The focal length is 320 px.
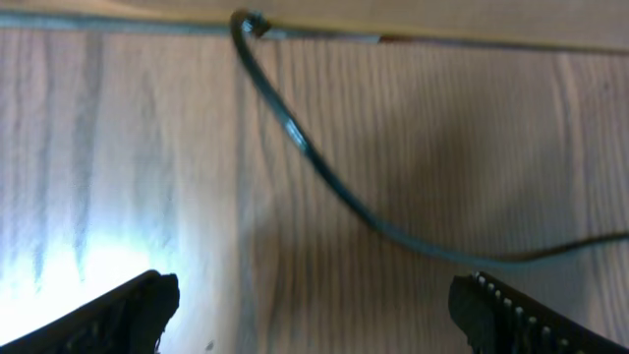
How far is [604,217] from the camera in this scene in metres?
0.191

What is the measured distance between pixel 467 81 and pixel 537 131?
0.174 feet

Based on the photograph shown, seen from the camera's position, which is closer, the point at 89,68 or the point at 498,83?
the point at 89,68

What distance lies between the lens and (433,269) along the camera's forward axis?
0.549 feet

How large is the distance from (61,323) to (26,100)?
132 millimetres

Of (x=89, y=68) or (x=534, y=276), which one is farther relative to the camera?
(x=534, y=276)

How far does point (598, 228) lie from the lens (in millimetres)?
189

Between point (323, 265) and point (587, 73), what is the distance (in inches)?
8.21

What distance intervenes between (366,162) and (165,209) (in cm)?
10.1

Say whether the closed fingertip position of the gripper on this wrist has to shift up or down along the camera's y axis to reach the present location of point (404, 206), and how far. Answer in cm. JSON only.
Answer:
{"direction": "up", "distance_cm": 1.9}

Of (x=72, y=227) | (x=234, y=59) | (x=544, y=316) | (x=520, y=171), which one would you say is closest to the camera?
(x=544, y=316)

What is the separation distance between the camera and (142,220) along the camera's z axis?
0.146 metres

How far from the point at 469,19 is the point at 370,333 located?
177 mm

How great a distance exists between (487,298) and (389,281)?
3.17 inches

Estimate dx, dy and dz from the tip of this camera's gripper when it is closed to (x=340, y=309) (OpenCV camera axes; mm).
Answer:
(12, 31, 61)

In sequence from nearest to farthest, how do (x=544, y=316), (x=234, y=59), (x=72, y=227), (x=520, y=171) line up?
(x=544, y=316), (x=72, y=227), (x=234, y=59), (x=520, y=171)

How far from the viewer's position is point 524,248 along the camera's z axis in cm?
17.9

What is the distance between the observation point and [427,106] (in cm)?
18.0

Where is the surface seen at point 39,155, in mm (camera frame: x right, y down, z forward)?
(-125, -10, 142)

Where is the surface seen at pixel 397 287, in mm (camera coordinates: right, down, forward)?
(41, 56, 163)

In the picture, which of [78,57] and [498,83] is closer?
[78,57]

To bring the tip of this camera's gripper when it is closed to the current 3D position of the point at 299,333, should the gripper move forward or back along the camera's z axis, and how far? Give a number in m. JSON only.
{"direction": "forward", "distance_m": 0.056}

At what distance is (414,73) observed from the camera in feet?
0.594

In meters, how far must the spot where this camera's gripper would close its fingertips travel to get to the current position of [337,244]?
0.066

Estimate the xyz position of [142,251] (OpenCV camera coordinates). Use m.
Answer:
(-0.080, 0.034, 0.144)

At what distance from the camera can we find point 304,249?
0.516 feet

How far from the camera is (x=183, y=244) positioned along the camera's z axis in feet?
0.486
